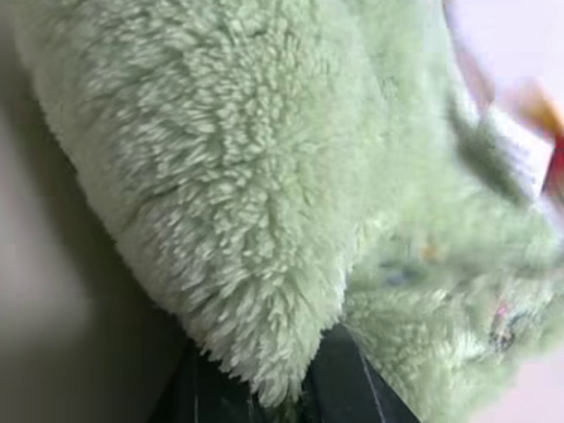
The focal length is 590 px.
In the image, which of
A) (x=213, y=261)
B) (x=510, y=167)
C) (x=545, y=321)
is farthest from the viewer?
(x=510, y=167)

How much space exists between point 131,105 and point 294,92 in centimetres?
2.0

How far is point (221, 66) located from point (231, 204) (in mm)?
16

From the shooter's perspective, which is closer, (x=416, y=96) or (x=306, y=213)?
(x=306, y=213)

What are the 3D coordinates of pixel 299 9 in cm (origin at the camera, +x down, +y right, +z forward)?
(-2.5, 0.2, 7.8)

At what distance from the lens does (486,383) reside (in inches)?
4.15

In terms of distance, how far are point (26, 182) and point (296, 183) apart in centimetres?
4.2

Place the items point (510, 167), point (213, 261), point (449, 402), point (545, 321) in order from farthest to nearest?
point (510, 167) → point (545, 321) → point (449, 402) → point (213, 261)

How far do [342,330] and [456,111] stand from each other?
0.11 m

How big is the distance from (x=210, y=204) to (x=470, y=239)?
0.09 metres

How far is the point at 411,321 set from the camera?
98 millimetres

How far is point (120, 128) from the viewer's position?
66mm

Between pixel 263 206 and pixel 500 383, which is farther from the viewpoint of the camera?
pixel 500 383

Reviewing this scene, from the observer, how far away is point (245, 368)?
6.6cm

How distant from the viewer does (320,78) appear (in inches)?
3.11

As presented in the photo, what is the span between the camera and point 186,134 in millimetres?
65

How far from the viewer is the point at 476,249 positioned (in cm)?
13.7

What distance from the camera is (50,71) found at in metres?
0.07

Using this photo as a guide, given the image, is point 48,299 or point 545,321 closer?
point 48,299

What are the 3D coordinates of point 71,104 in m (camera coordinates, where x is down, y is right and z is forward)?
(-0.013, -0.025, 0.069)

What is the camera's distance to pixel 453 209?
14.2cm

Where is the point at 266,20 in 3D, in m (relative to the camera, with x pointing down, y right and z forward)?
(-0.023, -0.002, 0.073)
